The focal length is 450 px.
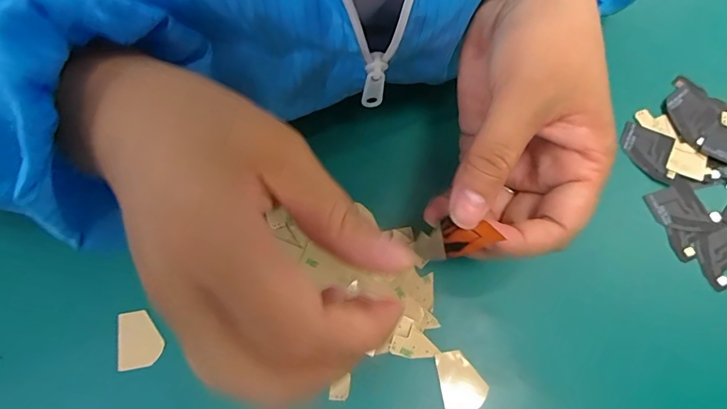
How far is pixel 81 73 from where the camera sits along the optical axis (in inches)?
6.49

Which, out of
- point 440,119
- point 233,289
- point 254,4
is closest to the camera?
point 233,289

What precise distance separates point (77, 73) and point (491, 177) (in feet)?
0.528

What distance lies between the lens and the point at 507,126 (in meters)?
0.177

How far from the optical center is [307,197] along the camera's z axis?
0.154 meters

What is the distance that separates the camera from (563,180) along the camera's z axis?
0.199 meters

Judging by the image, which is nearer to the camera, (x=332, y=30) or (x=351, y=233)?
(x=351, y=233)

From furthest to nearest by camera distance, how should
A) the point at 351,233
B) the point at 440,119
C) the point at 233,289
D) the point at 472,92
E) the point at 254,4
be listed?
the point at 440,119 > the point at 472,92 > the point at 254,4 > the point at 351,233 > the point at 233,289

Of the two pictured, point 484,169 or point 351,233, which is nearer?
point 351,233

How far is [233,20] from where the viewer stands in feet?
0.621

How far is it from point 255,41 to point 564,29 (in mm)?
134

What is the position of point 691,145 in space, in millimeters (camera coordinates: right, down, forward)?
(200, -36, 270)

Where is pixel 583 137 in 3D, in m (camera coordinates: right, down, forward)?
(0.095, -0.029, 0.191)

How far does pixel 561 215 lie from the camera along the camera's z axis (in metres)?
0.192

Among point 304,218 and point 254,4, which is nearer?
point 304,218

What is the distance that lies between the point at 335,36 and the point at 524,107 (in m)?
0.083

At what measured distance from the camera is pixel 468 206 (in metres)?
0.184

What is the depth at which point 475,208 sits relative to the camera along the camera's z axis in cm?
18.4

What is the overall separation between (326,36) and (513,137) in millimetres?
88

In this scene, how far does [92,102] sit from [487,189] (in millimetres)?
153

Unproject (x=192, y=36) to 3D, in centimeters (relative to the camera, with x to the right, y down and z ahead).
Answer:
(-7.0, -6.9, 18.5)

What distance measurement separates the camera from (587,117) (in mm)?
190

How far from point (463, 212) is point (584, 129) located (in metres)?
0.064
